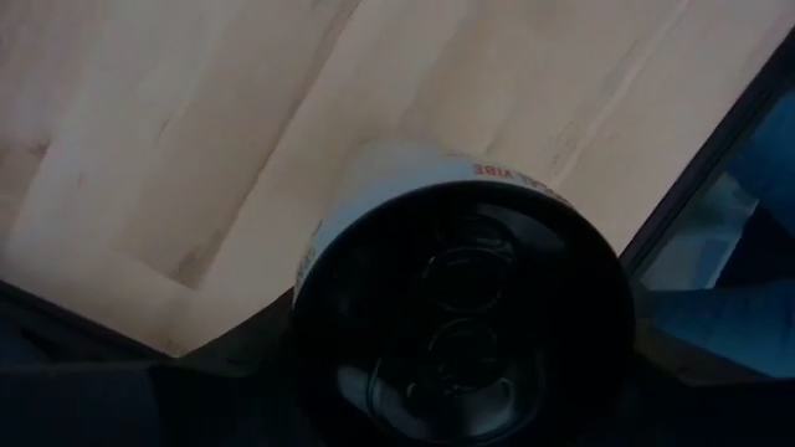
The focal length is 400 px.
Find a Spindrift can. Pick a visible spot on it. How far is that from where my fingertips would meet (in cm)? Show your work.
Where the fingertips would meet: pixel (437, 297), depth ≈ 11.0 cm
Spindrift can: pixel (462, 323), depth ≈ 6.7 cm
Forward = object depth - fingertip depth = 6.7 - 11.0 = -4.3 cm
Right of the fingertips ≈ 0.0 cm
Down from the fingertips ≈ -0.3 cm
Straight-line distance = sqrt(forward^2 + right^2 + down^2) = sqrt((-4.3)^2 + 0.0^2 + (-0.3)^2) = 4.3 cm
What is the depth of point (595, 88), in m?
0.212
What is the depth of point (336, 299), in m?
0.066
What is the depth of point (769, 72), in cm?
21.7
